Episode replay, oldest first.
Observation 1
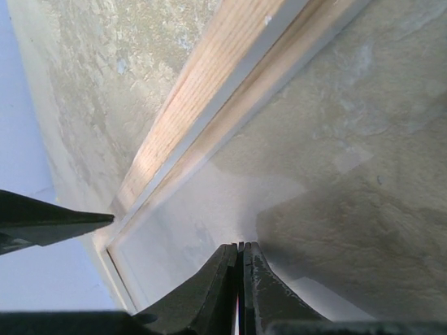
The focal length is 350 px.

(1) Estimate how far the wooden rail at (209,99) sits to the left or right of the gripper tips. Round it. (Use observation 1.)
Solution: Left: 1 cm.
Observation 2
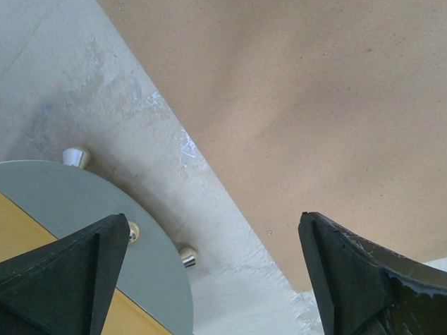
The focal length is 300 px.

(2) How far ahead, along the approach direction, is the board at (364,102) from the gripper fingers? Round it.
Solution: Around 11 cm.
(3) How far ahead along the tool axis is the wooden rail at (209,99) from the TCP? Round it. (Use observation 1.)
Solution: Around 4 cm.
